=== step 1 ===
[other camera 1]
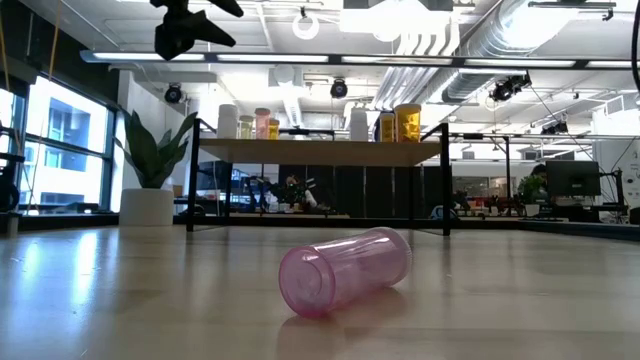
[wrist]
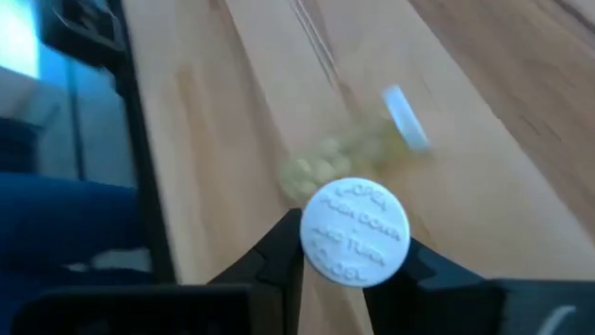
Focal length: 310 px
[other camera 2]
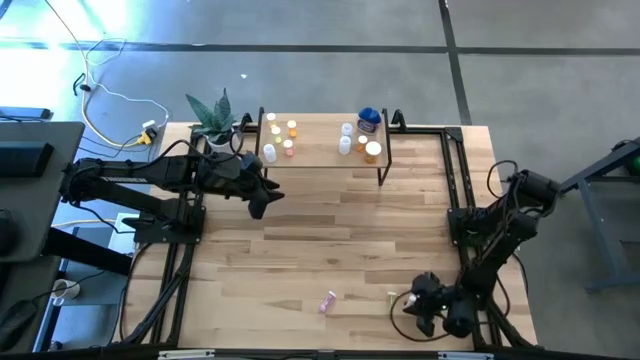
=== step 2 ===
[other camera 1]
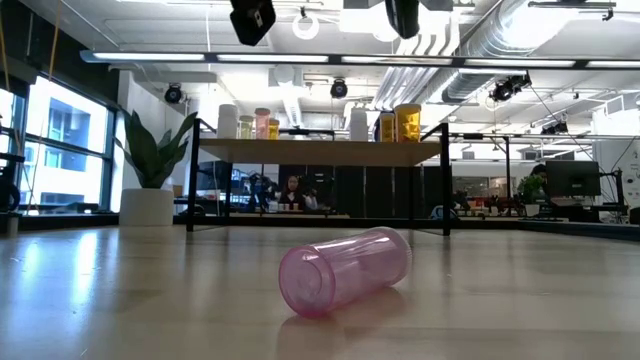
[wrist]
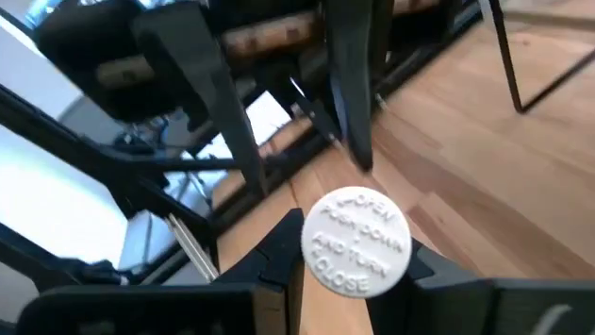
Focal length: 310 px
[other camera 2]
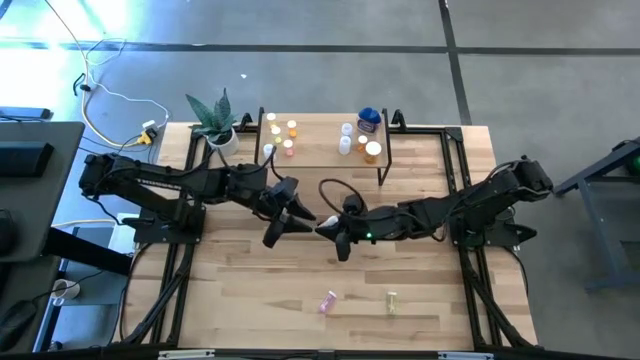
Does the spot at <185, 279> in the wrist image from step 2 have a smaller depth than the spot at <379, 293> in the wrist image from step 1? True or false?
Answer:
false
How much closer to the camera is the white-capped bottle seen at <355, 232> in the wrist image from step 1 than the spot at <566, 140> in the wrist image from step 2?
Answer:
0.260 m
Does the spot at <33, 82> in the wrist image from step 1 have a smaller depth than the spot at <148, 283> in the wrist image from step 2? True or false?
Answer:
false
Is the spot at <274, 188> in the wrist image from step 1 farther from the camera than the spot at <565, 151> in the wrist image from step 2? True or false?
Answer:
false
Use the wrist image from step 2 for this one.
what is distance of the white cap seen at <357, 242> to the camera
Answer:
approximately 0.065 m
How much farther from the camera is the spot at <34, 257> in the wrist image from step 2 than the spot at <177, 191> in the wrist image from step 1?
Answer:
0.364 m
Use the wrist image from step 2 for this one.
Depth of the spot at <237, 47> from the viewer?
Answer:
approximately 0.134 m
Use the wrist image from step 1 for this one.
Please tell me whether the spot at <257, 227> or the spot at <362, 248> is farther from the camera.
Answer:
the spot at <257, 227>
